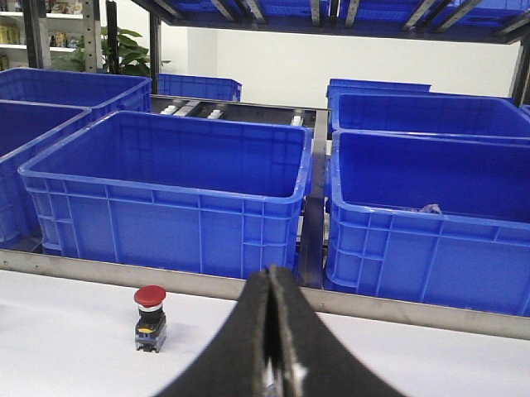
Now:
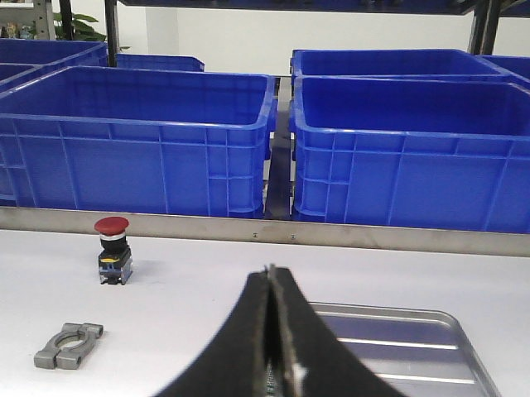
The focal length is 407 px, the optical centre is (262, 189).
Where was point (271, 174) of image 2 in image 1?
[303, 229]
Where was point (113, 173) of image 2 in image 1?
[152, 232]
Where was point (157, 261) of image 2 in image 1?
[190, 325]
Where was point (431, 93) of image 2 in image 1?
[471, 153]
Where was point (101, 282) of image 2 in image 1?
[137, 348]
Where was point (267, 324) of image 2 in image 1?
on the gripper
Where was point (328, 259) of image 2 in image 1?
[358, 334]
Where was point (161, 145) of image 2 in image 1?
[199, 211]
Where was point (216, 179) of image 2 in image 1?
[250, 245]
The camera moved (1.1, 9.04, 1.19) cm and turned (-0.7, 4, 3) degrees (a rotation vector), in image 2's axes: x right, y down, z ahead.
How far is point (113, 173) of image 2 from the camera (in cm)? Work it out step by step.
Same point in image 1: (152, 232)
Lens distortion: small
With the camera's turn undone = (152, 232) rotated by (0.7, -4, -3) degrees = (123, 234)
Shift in y = 234 - 173 = 61 px
Pixels from centre = 234 - 189 = 45 px
Depth = (focal length * move down - pixels from centre * move ahead) / shift = (407 * 9.04 - 45 * 1.19) / 61 = (3679.28 - 53.55) / 61 = 3625.73 / 61 = 59.4 cm
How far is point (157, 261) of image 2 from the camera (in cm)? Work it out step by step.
Same point in image 1: (190, 325)
Lens distortion: small
With the camera's turn undone = (190, 325) rotated by (0.7, -4, -3) degrees = (168, 326)
Shift in y = 326 - 261 = 65 px
Pixels from centre = 326 - 189 = 137 px
Depth = (focal length * move down - pixels from centre * move ahead) / shift = (407 * 9.04 - 137 * 1.19) / 65 = (3679.28 - 163.03) / 65 = 3516.25 / 65 = 54.1 cm
